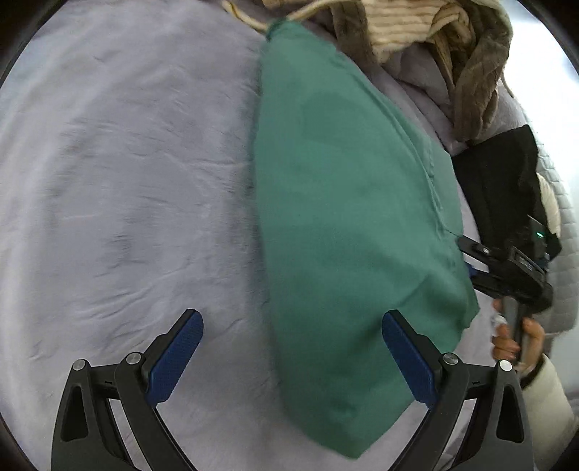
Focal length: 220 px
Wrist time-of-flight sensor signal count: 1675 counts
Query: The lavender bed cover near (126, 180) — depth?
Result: 8.7 centimeters
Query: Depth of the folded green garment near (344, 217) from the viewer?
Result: 12.2 centimeters
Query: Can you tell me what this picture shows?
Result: A gripper with two dark fingers is over a folded green cloth on a greyish-lavender fabric surface, with other cloth and a hand holding a dark device near the right edge.
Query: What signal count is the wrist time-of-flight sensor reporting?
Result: 1675 counts
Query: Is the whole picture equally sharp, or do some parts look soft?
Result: The picture is a little soft overall, with no part looking very crisp.
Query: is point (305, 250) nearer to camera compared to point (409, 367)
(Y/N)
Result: N
